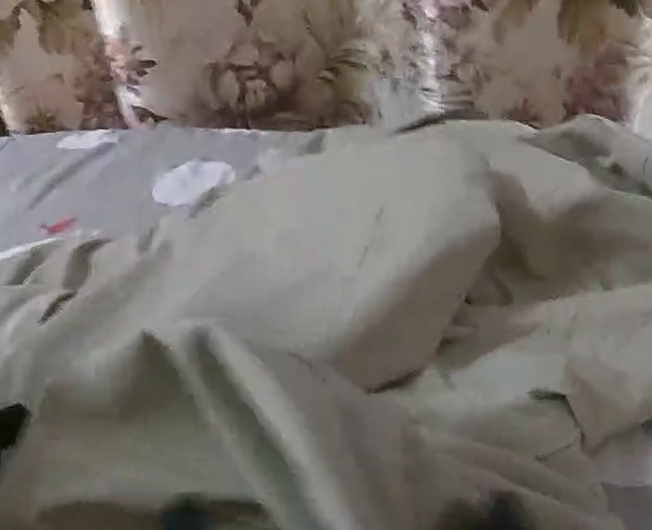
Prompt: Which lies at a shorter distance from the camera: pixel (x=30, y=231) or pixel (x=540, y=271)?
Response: Pixel (x=540, y=271)

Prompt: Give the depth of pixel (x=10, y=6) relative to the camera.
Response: 45.8 cm

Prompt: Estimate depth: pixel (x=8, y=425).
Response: 18.1 cm

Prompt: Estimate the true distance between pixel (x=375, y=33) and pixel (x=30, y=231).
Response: 32.1 cm

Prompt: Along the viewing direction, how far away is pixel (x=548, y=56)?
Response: 40.3 cm

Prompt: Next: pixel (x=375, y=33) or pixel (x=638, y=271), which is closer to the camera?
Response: Pixel (x=638, y=271)

